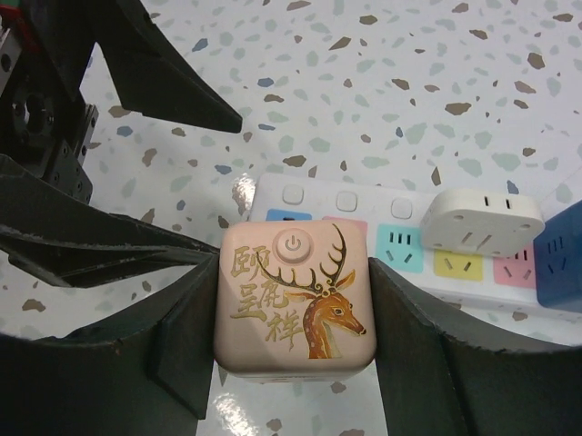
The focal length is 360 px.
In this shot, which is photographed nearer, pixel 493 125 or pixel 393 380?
pixel 393 380

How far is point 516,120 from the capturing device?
32.8 centimetres

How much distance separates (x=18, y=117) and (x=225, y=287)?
0.378 feet

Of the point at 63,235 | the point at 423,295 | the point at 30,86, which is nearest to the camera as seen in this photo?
the point at 423,295

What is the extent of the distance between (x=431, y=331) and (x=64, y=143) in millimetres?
174

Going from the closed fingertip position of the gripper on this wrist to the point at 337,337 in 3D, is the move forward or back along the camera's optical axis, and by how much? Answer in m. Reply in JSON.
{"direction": "back", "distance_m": 0.030}

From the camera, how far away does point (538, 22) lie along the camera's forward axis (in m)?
0.370

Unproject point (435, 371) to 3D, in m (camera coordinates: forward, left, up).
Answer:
(0.074, -0.028, -0.031)

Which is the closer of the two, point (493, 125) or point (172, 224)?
point (172, 224)

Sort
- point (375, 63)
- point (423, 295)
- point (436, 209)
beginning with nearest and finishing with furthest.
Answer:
point (423, 295) < point (436, 209) < point (375, 63)

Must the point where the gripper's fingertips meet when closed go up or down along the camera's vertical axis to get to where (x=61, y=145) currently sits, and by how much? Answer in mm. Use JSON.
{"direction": "up", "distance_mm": 53}

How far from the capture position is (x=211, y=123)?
0.232 metres

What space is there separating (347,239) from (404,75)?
0.278m

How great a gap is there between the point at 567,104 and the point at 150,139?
1.295 ft

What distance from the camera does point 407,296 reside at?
0.099 m

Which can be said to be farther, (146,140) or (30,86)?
(146,140)

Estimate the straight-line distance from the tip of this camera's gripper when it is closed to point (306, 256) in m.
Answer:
0.019

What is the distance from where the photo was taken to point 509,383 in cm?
5.1

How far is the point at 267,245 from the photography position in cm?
13.5

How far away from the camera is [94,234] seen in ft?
0.463

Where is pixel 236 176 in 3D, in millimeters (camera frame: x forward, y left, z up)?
(319, 55, 42)

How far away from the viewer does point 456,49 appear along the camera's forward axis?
1.185 feet

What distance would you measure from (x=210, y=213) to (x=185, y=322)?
217 mm

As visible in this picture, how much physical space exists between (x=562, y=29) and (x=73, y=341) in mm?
487

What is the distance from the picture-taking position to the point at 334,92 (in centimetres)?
34.8

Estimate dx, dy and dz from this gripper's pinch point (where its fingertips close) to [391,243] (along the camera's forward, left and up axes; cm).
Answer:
(11.2, -6.9, 0.3)

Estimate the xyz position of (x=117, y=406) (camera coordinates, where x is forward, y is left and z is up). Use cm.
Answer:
(6.5, 3.3, -3.4)
